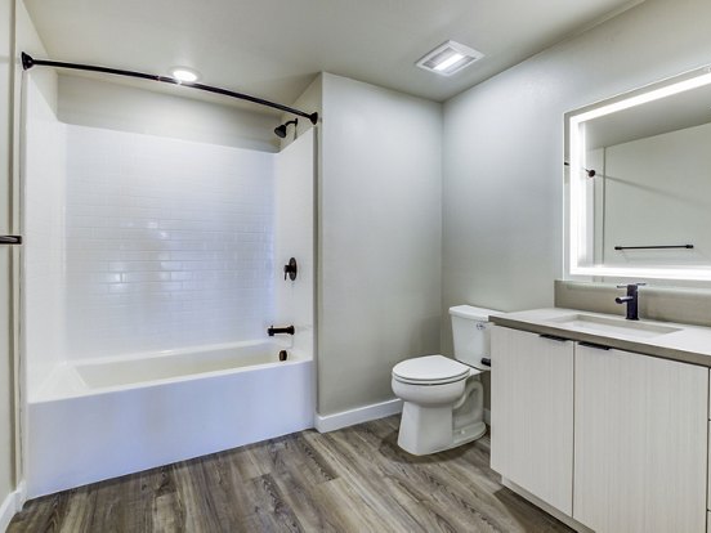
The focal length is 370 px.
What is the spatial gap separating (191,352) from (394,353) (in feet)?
4.99

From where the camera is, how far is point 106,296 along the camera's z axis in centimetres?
262

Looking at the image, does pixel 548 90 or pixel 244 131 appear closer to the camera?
pixel 548 90

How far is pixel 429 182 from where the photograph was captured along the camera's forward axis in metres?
2.84

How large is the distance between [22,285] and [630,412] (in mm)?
2598

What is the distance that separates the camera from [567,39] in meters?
1.99

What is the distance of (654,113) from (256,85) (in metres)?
2.34

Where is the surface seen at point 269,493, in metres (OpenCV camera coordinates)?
(-0.42, 1.11, 1.83)

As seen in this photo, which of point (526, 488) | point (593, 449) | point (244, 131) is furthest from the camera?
point (244, 131)

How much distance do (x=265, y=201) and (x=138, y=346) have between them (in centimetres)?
147

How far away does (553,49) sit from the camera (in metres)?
2.06

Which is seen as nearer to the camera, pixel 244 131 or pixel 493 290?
pixel 493 290

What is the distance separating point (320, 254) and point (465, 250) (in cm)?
105

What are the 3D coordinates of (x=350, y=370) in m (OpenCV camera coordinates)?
(-0.03, 0.71, 2.55)

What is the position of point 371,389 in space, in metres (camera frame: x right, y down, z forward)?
(0.11, 0.87, 2.63)

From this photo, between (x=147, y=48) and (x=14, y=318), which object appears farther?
(x=147, y=48)

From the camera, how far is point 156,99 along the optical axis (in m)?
2.75

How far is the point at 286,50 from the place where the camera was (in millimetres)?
2171

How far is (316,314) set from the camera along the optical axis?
99.8 inches

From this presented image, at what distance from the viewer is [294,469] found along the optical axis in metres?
2.04

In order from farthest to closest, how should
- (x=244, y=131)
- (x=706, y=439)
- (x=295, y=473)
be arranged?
(x=244, y=131) → (x=295, y=473) → (x=706, y=439)

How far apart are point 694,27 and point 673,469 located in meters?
1.73

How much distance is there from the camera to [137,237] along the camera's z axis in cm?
271
